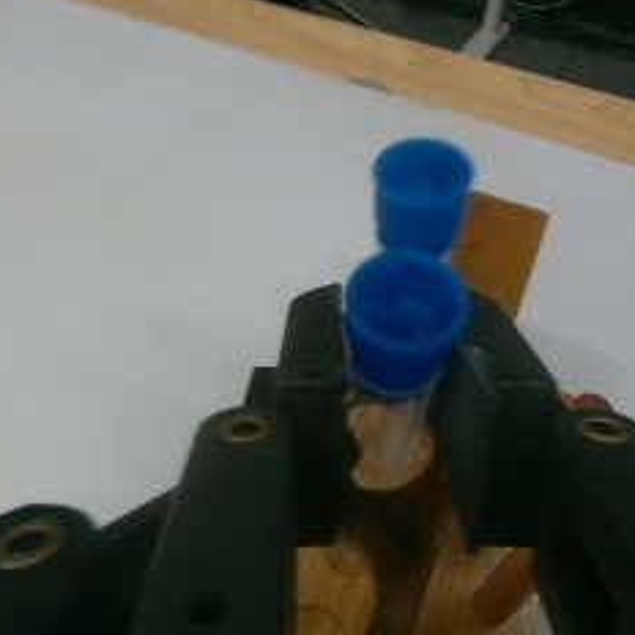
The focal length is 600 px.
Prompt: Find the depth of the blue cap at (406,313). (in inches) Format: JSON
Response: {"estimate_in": 3.4}

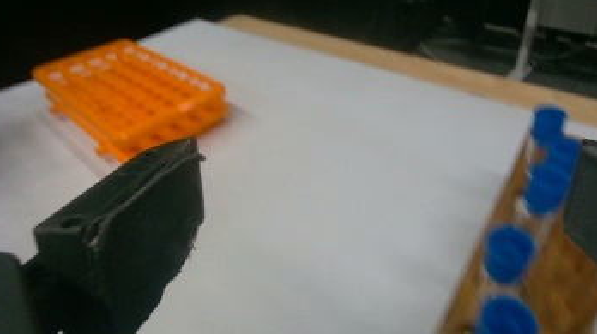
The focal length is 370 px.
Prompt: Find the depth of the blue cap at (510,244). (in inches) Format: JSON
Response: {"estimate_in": 5.3}

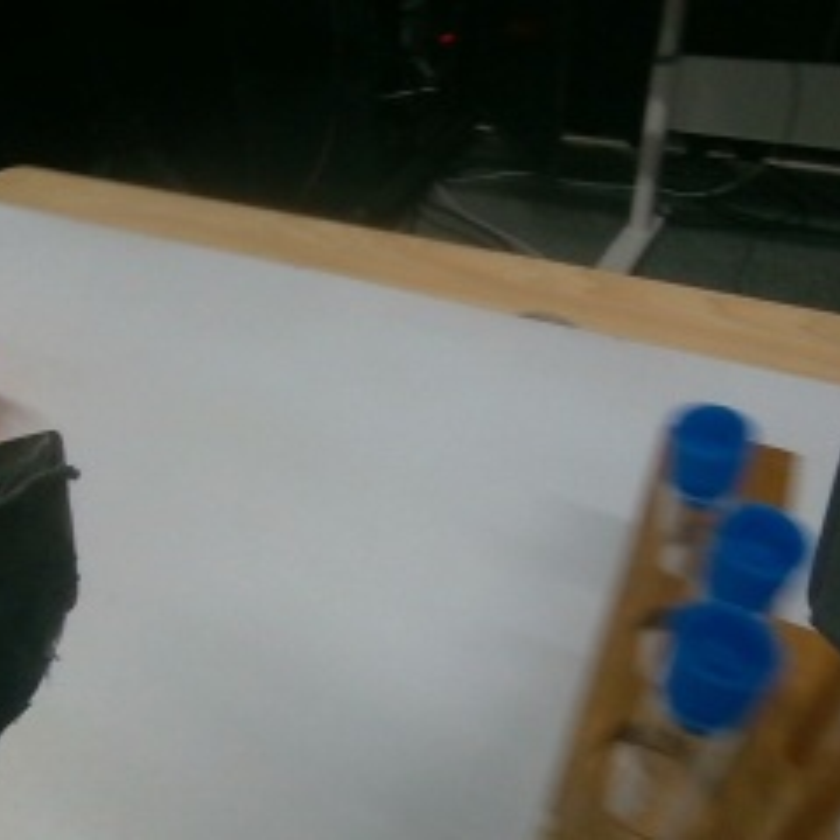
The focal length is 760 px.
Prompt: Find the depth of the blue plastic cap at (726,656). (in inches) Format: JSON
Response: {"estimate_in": 4.6}

